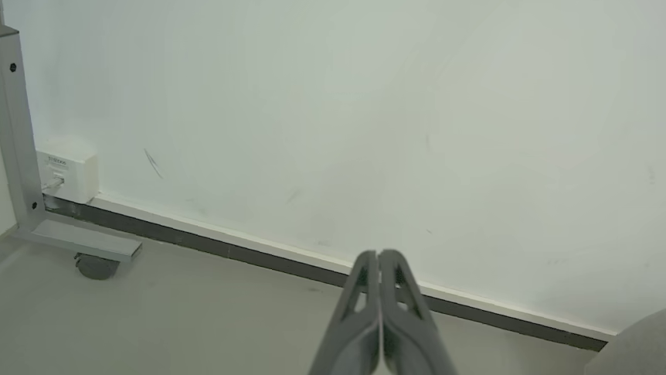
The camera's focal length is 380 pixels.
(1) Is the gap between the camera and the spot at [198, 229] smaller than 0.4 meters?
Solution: No.
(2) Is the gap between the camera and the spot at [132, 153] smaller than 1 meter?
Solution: Yes.
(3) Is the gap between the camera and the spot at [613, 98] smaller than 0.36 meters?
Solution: No.
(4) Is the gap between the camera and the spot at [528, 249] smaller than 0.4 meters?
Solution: No.
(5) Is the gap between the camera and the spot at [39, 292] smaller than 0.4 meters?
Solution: No.
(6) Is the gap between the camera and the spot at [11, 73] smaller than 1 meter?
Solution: Yes.
